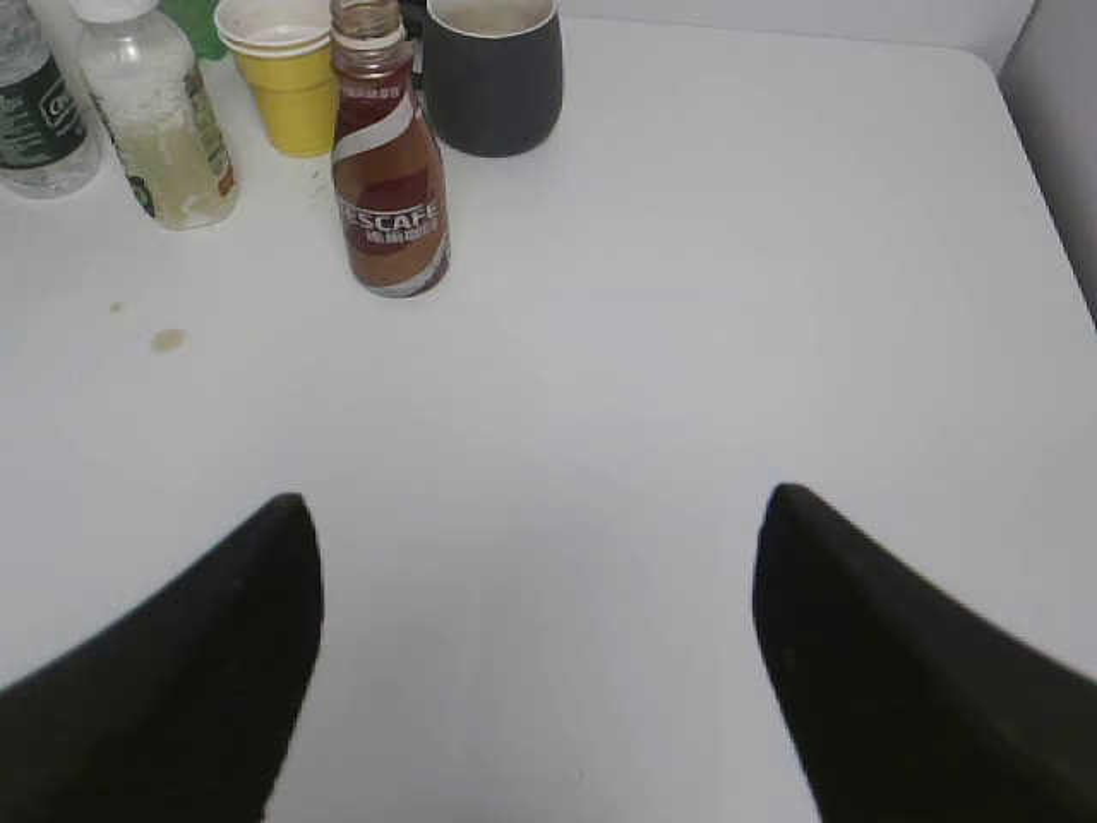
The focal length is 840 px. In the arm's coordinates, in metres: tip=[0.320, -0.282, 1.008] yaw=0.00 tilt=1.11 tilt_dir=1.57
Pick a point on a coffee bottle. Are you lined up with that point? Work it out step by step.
Coffee bottle: pixel (388, 170)
Spot straight below the gripper: below the image
Offset right in the image: about -0.068 m
Offset up in the image: about 0.272 m
Image right, in the arm's axes = (cos(yaw), sin(yaw)) = (cos(0.00), sin(0.00)) = (1.000, 0.000)
Image up, in the arm's axes = (-sin(yaw), cos(yaw)) = (0.000, 1.000)
Move = offset right * image right + offset up * image up = -0.068 * (1.000, 0.000) + 0.272 * (0.000, 1.000) = (-0.068, 0.272) m
Target = tip + move = (0.320, -0.282) + (-0.068, 0.272) = (0.252, -0.010) m
Length of the move = sqrt((-0.068)^2 + 0.272^2) = 0.280 m
Lined up (within 0.02 m)? 0.280 >= 0.02, so no
